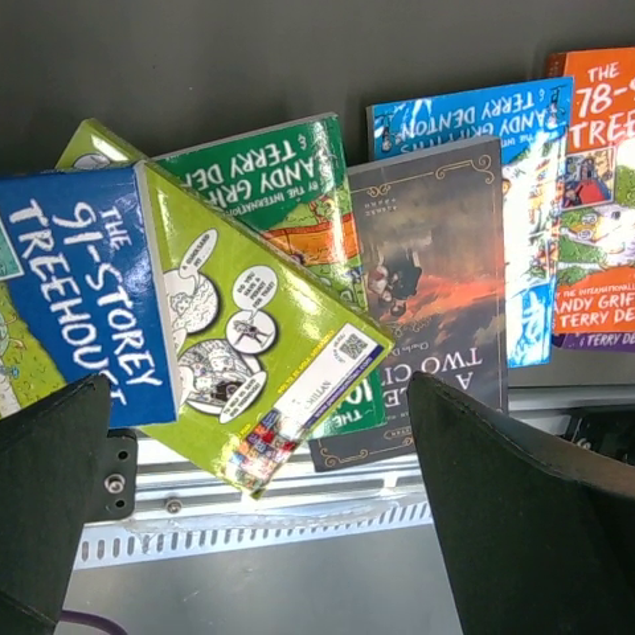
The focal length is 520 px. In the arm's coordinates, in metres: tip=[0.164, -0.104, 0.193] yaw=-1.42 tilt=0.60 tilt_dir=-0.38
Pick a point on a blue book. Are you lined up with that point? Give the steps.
Blue book: pixel (528, 113)
Going straight down, the gripper lands at: (176, 271)
Offset right in the picture ≈ 0.224 m
Offset up in the picture ≈ 0.076 m
Picture right, in the arm's axes = (cos(yaw), sin(yaw)) = (cos(-1.42), sin(-1.42)) = (0.150, -0.989)
Picture up, in the arm's axes = (-sin(yaw), cos(yaw)) = (0.989, 0.150)
Move = offset right × picture right + offset up × picture up = 0.224 × (0.150, -0.989) + 0.076 × (0.989, 0.150) = (0.109, -0.210) m
New position = tip + move = (0.164, -0.104) + (0.109, -0.210) = (0.273, -0.314) m
Length of the move = √(0.109² + (-0.210)²) = 0.237 m
Lined up (within 0.02 m)? 0.237 ≥ 0.02, so no
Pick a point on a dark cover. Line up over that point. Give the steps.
Dark cover: pixel (427, 205)
Going straight down, the gripper lands at: (176, 271)
Offset right in the picture ≈ 0.148 m
Offset up in the picture ≈ 0.026 m
Picture right, in the arm's axes = (cos(yaw), sin(yaw)) = (cos(-1.42), sin(-1.42)) = (0.150, -0.989)
Picture up, in the arm's axes = (-sin(yaw), cos(yaw)) = (0.989, 0.150)
Move = offset right × picture right + offset up × picture up = 0.148 × (0.150, -0.989) + 0.026 × (0.989, 0.150) = (0.048, -0.142) m
New position = tip + move = (0.164, -0.104) + (0.048, -0.142) = (0.212, -0.246) m
Length of the move = √(0.048² + (-0.142)²) = 0.150 m
Lined up already (within 0.02 m)? 0.150 ≥ 0.02, so no
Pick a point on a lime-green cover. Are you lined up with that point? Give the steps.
Lime-green cover: pixel (271, 351)
Going straight down, the gripper lands at: (176, 271)
Offset right in the picture ≈ 0.049 m
Offset up in the picture ≈ -0.047 m
Picture right, in the arm's axes = (cos(yaw), sin(yaw)) = (cos(-1.42), sin(-1.42)) = (0.150, -0.989)
Picture up, in the arm's axes = (-sin(yaw), cos(yaw)) = (0.989, 0.150)
Move = offset right × picture right + offset up × picture up = 0.049 × (0.150, -0.989) + (-0.047) × (0.989, 0.150) = (-0.039, -0.056) m
New position = tip + move = (0.164, -0.104) + (-0.039, -0.056) = (0.125, -0.160) m
Length of the move = √((-0.039)² + (-0.056)²) = 0.068 m
Lined up (within 0.02 m)? 0.068 ≥ 0.02, so no
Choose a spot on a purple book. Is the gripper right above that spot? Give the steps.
Purple book: pixel (589, 340)
Going straight down, the gripper lands at: (176, 271)
Offset right in the picture ≈ 0.346 m
Offset up in the picture ≈ -0.100 m
Picture right, in the arm's axes = (cos(yaw), sin(yaw)) = (cos(-1.42), sin(-1.42)) = (0.150, -0.989)
Picture up, in the arm's axes = (-sin(yaw), cos(yaw)) = (0.989, 0.150)
Move = offset right × picture right + offset up × picture up = 0.346 × (0.150, -0.989) + (-0.100) × (0.989, 0.150) = (-0.047, -0.357) m
New position = tip + move = (0.164, -0.104) + (-0.047, -0.357) = (0.117, -0.461) m
Length of the move = √((-0.047)² + (-0.357)²) = 0.360 m
Lined up (within 0.02 m)? 0.360 ≥ 0.02, so no
